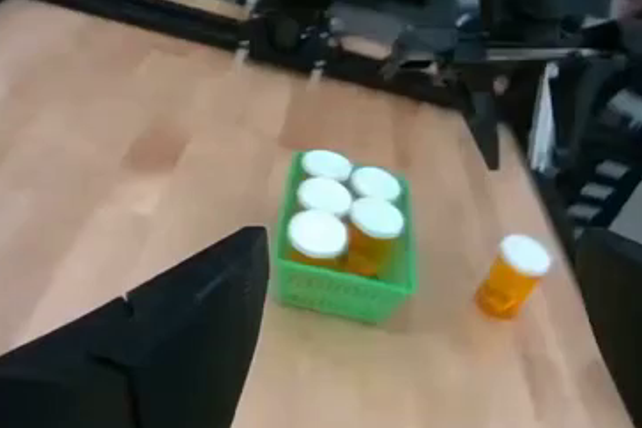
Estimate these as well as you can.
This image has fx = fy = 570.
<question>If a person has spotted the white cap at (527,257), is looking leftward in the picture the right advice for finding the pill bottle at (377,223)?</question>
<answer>Yes.</answer>
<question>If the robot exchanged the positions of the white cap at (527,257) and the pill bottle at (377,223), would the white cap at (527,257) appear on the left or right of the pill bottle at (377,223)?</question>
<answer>Left.</answer>
